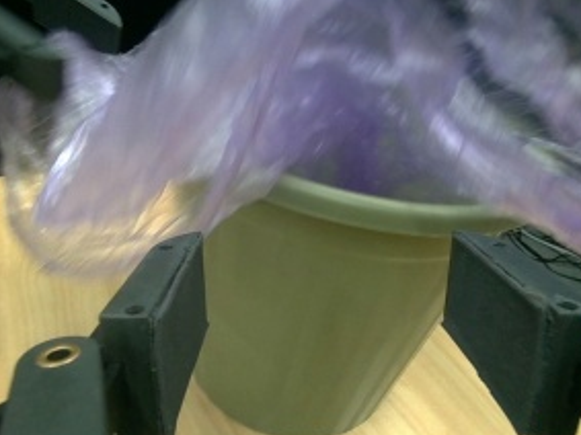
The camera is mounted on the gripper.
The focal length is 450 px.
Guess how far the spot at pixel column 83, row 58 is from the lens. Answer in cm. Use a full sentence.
The spot at pixel column 83, row 58 appears at a camera distance of 17.0 cm.
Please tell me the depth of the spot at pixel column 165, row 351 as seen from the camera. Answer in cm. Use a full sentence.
Seen from the camera, the spot at pixel column 165, row 351 lies at a depth of 7.1 cm.
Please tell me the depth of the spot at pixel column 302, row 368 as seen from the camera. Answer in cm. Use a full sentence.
The depth at the spot at pixel column 302, row 368 is 24.0 cm.
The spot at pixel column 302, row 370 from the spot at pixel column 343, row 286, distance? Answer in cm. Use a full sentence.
As the crow flies, the spot at pixel column 302, row 370 to the spot at pixel column 343, row 286 is 6.9 cm.
